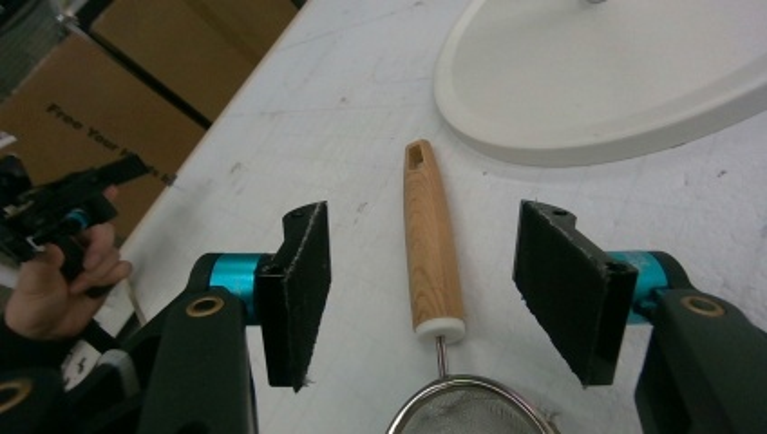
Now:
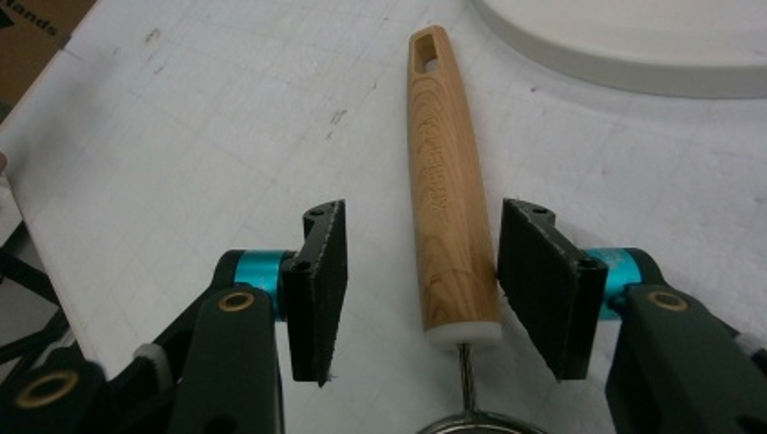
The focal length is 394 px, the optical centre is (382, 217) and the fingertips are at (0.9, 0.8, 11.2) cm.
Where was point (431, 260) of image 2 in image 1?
[417, 283]
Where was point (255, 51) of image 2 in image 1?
[306, 170]
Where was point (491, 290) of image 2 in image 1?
[458, 299]
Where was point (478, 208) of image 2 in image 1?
[448, 251]
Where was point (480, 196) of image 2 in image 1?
[450, 244]
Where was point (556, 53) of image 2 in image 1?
[493, 149]
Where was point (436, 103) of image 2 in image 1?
[421, 187]
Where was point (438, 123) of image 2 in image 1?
[423, 199]
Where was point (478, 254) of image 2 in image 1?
[448, 278]
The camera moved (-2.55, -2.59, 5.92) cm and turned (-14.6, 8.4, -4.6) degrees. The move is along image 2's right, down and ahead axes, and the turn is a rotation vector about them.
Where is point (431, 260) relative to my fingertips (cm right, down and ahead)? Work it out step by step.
In image 1: (417, 283)
Lens distortion: small
Without the rotation = (417, 283) rotated by (14.6, -8.4, 4.6) degrees = (357, 182)
Disparity in y = 182 - 260 = -78 px
Pixels from centre = 182 - 217 = -35 px
Depth = (focal length * move down - pixels from centre * move ahead) / disparity = (394 * (-2.59) - (-35) * 5.92) / (-78) = (-1020.46 - (-207.2)) / (-78) = -813.26 / (-78) = 10.4 cm
Right of the camera = (x - centre x) * depth / focal length = (431 - 382) * 10.4 / 394 = 1.3 cm
Down from the camera = (y - centre y) * depth / focal length = (260 - 217) * 10.4 / 394 = 1.1 cm
Offset = (right, down, depth) - fingertips = (1.3, 1.1, 10.4) - (0.9, 0.8, 11.2) = (0.4, 0.3, -0.8) cm
Between the fingers? yes
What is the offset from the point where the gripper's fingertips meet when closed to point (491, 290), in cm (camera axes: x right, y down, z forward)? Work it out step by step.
In image 1: (458, 299)
Lens distortion: small
Without the rotation = (458, 299) rotated by (14.6, -8.4, 4.6) degrees = (396, 200)
Disparity in x = 396 - 491 = -95 px
Pixels from centre = 396 - 382 = 14 px
Depth = (focal length * move right - pixels from centre * move ahead) / disparity = (394 * (-2.55) - 14 * 5.92) / (-95) = (-1004.7 - 82.88) / (-95) = -1087.58 / (-95) = 11.4 cm
Right of the camera = (x - centre x) * depth / focal length = (491 - 382) * 11.4 / 394 = 3.2 cm
Down from the camera = (y - centre y) * depth / focal length = (290 - 217) * 11.4 / 394 = 2.1 cm
Offset = (right, down, depth) - fingertips = (3.2, 2.1, 11.4) - (0.9, 0.8, 11.2) = (2.3, 1.3, 0.2) cm
Between the fingers? maybe
